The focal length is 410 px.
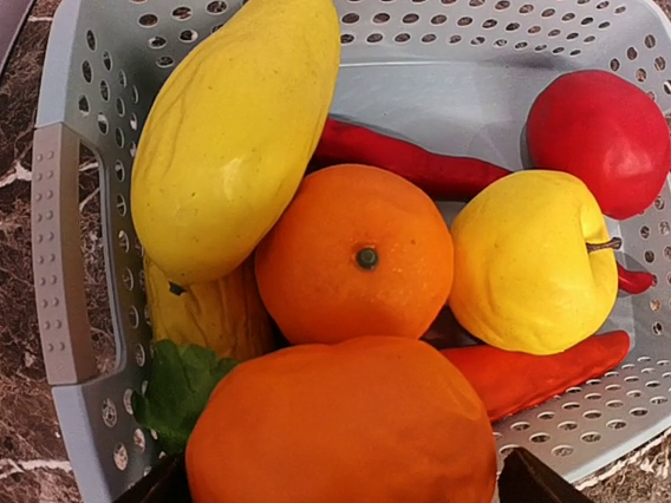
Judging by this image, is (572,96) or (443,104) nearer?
(572,96)

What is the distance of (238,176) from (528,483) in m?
0.104

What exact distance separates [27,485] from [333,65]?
0.857 feet

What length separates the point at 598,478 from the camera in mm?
195

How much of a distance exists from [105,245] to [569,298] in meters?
0.167

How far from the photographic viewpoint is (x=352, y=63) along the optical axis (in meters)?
0.200

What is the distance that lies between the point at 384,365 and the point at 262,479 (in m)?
0.034

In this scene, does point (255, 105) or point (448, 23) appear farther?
point (448, 23)

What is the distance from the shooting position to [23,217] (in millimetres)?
175

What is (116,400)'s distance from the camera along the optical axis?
4.38 inches

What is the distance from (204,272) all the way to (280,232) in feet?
0.092

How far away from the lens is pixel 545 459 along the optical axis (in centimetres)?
12.0

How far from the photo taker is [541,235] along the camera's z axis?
127 mm

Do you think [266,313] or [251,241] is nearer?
[251,241]

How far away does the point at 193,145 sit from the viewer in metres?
0.098

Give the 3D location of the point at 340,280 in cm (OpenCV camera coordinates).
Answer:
(0.2, 0.9, 12.1)

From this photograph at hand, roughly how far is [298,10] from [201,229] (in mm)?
82

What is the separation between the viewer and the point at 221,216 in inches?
4.02

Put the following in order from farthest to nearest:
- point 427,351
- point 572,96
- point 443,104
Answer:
point 443,104 > point 572,96 > point 427,351

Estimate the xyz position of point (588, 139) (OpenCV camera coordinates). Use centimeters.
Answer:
(11.4, -5.1, 15.3)

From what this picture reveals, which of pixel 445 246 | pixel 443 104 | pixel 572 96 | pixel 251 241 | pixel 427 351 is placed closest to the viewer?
pixel 427 351

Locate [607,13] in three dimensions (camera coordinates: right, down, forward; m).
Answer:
(0.149, -0.132, 0.161)

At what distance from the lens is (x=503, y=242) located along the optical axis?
0.133 metres
